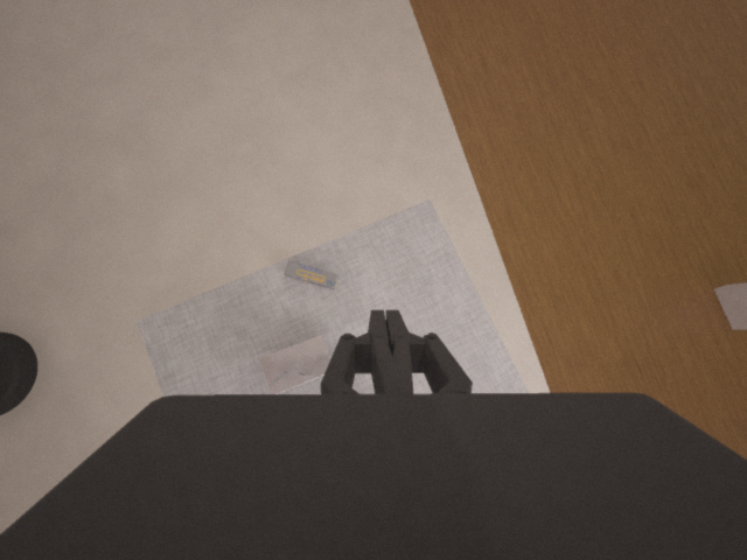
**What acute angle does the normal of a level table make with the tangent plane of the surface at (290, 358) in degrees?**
89 deg

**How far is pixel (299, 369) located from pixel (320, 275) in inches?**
4 inches

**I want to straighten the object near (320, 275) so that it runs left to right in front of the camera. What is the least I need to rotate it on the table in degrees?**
16 deg

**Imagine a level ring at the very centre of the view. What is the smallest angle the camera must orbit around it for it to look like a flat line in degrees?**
79 deg

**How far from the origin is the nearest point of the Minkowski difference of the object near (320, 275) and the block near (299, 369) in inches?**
2 inches

